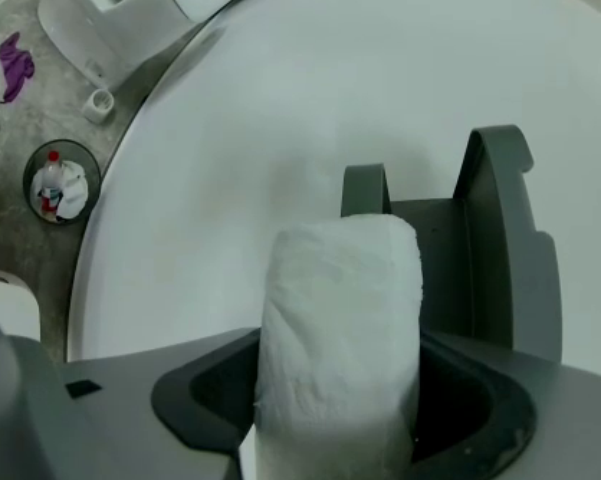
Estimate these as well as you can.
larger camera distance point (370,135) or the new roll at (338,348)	point (370,135)
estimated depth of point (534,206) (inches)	4.3
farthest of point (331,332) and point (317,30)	point (317,30)
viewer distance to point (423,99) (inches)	7.1
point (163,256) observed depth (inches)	13.2
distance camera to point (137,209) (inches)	17.4
